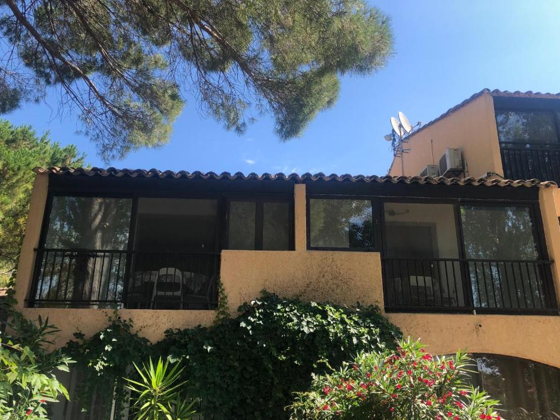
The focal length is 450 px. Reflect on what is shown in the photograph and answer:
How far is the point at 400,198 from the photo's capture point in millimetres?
8449

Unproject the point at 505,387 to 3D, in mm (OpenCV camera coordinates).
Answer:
(3963, 3130, 7814)

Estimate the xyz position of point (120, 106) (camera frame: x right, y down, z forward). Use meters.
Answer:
(-3.36, -2.17, 9.46)

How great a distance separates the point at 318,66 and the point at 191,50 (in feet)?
7.78

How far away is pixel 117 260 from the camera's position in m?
8.28

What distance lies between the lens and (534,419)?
25.1ft

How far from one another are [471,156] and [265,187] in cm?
659

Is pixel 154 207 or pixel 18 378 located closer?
pixel 18 378

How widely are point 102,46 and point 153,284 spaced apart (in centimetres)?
460

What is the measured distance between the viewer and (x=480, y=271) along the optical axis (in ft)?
29.6

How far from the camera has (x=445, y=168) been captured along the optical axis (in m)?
12.3

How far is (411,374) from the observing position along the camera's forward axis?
4.22 meters

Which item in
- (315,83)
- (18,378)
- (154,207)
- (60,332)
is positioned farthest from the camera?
(154,207)

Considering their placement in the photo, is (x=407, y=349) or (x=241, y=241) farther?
(x=241, y=241)

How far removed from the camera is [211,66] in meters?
8.50

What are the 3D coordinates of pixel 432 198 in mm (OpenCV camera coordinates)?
(2884, -226, 8436)

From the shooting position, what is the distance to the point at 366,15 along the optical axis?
750cm

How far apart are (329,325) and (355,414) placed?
2.20 meters

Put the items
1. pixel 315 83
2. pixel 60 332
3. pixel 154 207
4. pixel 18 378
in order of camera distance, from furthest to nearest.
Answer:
pixel 154 207
pixel 315 83
pixel 60 332
pixel 18 378

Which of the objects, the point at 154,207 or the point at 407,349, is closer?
the point at 407,349

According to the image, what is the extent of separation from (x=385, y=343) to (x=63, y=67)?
7.85m

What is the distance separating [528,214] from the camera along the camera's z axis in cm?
868

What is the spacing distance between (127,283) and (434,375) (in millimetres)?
5438
